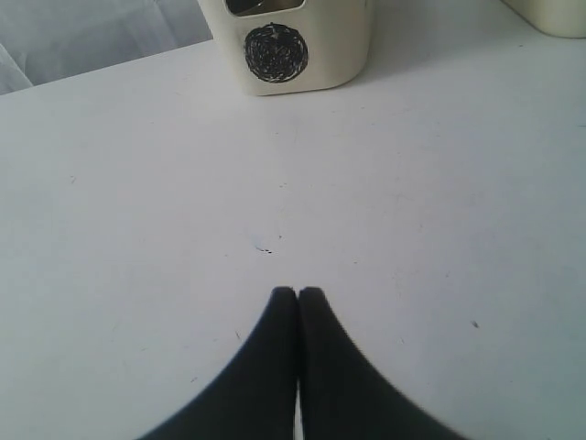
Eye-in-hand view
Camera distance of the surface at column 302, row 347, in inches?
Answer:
Around 3.5 inches.
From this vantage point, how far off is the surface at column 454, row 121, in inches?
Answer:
Around 15.4 inches.
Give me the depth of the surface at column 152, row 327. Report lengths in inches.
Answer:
Around 11.7 inches.
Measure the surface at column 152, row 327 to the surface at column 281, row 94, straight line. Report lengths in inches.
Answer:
Around 11.7 inches.
